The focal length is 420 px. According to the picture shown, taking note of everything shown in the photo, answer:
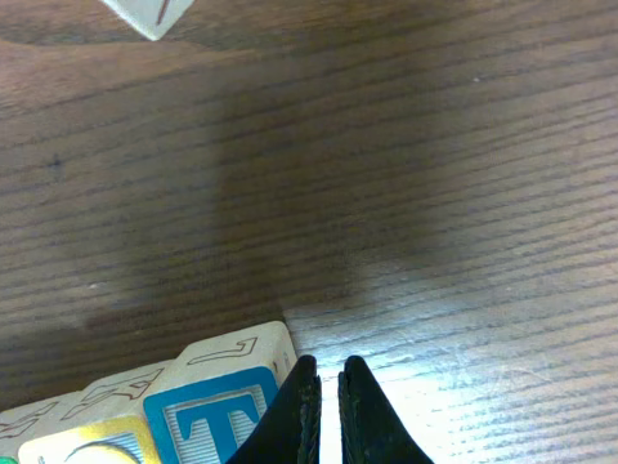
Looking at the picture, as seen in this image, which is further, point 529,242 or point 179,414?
point 529,242

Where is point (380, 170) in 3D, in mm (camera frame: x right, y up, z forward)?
(19, 16, 111)

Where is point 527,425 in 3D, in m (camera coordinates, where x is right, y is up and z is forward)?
(0.064, -0.056, 0.118)

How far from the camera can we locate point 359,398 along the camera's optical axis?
0.07m

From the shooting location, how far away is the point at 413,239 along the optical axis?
113mm

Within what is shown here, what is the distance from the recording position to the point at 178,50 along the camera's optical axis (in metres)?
0.11

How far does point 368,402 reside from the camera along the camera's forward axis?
69 mm

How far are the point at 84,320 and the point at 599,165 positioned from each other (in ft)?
0.48

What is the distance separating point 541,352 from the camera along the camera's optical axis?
0.12m

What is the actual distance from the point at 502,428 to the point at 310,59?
116 millimetres

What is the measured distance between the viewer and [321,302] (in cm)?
11.6

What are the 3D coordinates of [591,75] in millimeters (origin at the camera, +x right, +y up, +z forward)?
(74, 41, 105)

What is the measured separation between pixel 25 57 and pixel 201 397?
0.321 ft

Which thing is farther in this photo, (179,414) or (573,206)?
(573,206)

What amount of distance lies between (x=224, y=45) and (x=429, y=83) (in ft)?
0.18

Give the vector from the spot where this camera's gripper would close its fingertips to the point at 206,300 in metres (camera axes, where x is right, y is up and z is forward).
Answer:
(-0.031, 0.015, 0.023)

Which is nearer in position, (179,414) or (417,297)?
(179,414)

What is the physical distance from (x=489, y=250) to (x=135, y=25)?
4.26 inches

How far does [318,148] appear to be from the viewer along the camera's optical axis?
111 millimetres

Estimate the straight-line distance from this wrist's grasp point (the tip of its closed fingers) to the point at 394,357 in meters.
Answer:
0.03

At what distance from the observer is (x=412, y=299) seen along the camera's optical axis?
0.378ft

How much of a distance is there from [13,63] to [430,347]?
0.443 ft

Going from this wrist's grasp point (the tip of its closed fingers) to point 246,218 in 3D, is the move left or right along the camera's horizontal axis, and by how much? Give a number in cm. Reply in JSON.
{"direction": "left", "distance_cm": 2.0}

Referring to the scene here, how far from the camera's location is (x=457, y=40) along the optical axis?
10.6cm

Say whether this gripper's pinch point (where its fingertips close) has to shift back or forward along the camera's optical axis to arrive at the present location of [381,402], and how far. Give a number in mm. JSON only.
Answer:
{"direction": "back", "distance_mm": 26}
